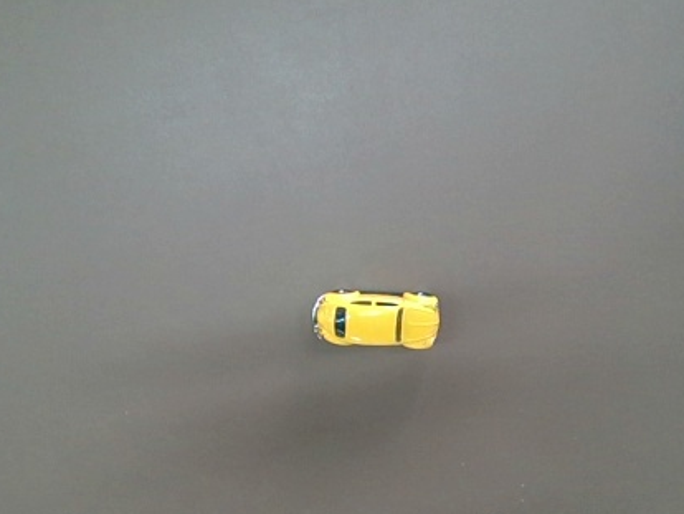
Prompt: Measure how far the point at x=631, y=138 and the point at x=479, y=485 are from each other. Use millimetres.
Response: 344 mm

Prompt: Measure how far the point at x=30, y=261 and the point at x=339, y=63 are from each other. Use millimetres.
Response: 320 mm

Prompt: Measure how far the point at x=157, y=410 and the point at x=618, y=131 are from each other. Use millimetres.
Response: 480 mm

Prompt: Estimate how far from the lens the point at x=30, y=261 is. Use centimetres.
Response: 55.8 cm

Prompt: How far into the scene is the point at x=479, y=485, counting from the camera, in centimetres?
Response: 59.9 cm

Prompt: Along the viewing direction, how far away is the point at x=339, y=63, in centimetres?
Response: 54.9 cm

